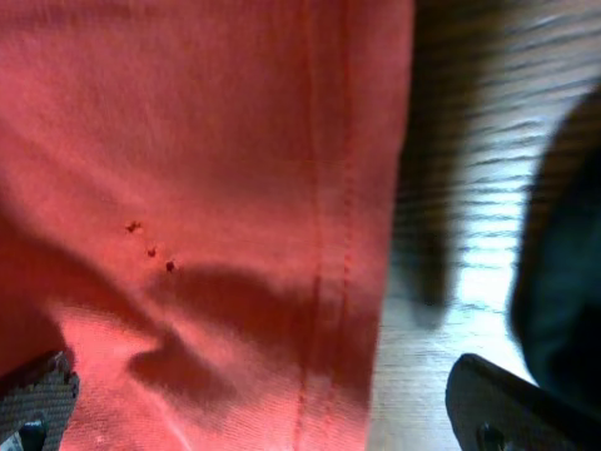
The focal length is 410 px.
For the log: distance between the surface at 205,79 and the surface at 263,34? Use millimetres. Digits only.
14
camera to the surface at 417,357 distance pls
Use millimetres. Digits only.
114
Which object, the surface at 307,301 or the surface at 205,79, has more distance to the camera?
surface at 307,301
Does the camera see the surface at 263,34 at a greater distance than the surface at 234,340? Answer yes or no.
No.
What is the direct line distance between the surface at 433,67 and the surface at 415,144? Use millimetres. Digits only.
15
